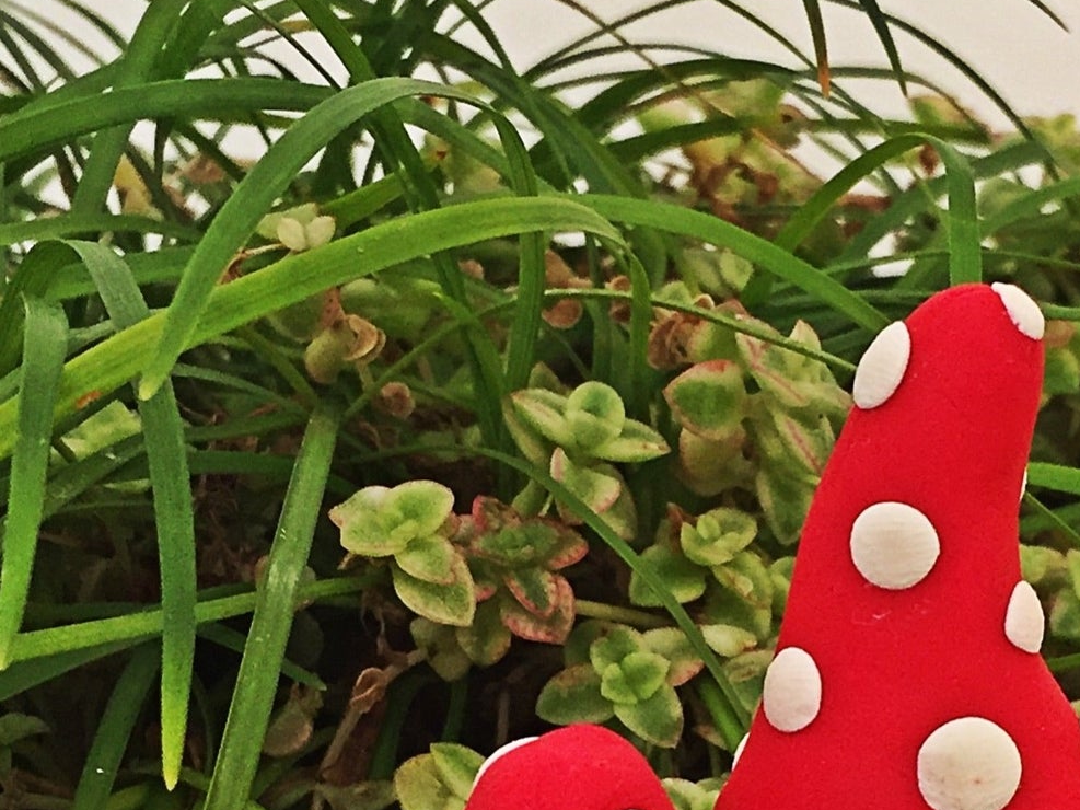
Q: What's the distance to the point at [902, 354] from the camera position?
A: 208 millimeters
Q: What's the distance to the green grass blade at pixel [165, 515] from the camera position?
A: 218 millimeters
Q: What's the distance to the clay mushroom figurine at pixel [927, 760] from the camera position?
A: 209 millimeters
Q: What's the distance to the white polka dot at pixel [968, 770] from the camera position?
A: 209 millimeters
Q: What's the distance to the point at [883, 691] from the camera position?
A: 211 millimeters
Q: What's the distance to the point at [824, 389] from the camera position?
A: 277 millimeters
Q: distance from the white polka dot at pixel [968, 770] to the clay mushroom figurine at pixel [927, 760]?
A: 3 millimeters
